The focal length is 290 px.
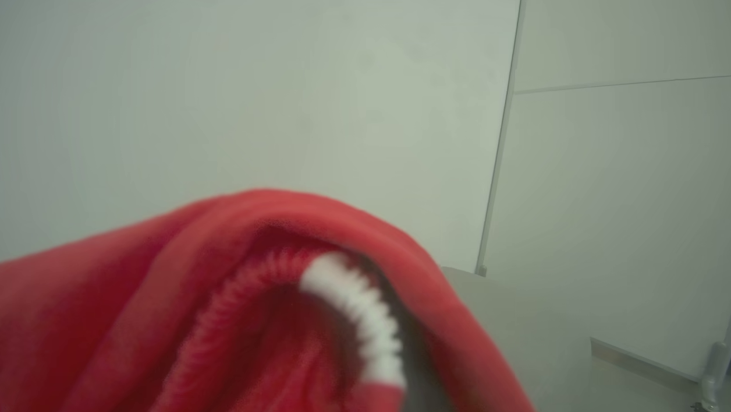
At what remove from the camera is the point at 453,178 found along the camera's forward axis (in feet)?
3.575

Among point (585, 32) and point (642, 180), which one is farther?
point (585, 32)

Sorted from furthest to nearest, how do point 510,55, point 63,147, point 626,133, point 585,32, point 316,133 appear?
point 510,55, point 585,32, point 626,133, point 316,133, point 63,147

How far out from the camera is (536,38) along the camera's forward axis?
3.700 feet

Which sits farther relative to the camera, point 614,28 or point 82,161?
point 614,28

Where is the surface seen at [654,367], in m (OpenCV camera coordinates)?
(0.863, 0.478, 0.760)

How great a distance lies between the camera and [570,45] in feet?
3.294

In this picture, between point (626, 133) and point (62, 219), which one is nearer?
point (62, 219)

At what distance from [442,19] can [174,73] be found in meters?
0.769

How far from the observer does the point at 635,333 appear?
2.704ft

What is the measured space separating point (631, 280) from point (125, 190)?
1.310 metres

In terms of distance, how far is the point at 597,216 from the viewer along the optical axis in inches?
35.62

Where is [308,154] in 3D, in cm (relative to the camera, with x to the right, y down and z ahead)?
(-14.2, -12.6, 70.6)

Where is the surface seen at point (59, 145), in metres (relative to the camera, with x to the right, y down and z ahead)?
(-0.476, -0.095, 0.419)

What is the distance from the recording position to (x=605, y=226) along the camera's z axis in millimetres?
887

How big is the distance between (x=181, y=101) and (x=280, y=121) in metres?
0.192

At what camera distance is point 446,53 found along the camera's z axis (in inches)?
36.73

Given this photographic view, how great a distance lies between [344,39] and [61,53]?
0.520 meters

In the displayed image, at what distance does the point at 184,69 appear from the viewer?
0.506m

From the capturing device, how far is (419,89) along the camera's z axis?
892mm

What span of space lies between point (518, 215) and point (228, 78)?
3.615 ft

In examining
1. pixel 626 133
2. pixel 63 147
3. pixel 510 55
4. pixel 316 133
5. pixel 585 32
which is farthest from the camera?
pixel 510 55

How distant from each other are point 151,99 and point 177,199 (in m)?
0.178
